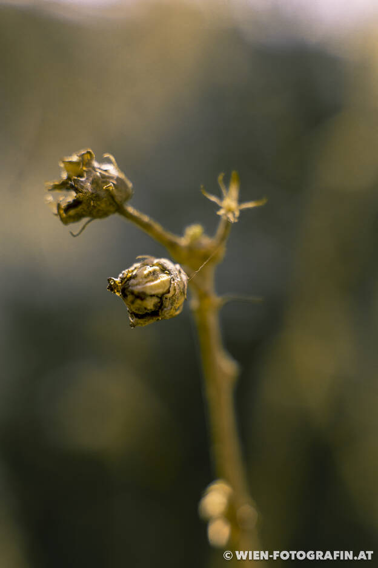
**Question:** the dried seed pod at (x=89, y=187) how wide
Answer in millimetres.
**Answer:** 12 mm.

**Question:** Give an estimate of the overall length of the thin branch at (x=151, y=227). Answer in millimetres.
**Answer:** 12 mm.

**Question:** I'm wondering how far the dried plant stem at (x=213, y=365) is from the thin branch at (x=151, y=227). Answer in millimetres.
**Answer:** 29 mm.

